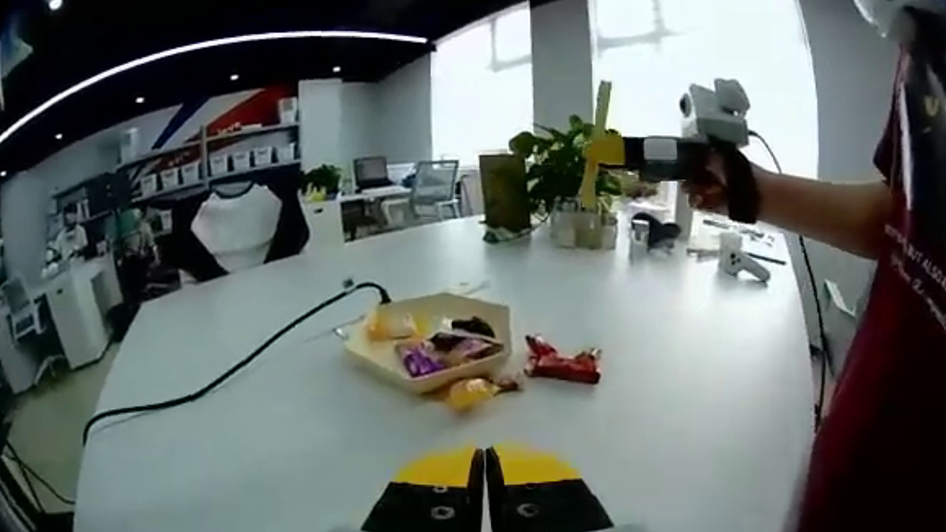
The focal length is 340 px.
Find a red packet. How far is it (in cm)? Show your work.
Location: (561, 363)
Edge pixels: (529, 355), (599, 365)
Size in pixels = √((599 − 529)² + (365 − 355)²) = 71 px
Real size ≈ 8.3 cm
Distance from the camera = focal length × real size ÷ size in pixels = 340 × 8.3 ÷ 71 = 39.7 cm
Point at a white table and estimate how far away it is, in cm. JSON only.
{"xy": [250, 462], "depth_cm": 23.1}
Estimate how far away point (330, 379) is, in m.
0.365
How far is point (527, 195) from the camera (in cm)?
102.7
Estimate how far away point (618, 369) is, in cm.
37.7
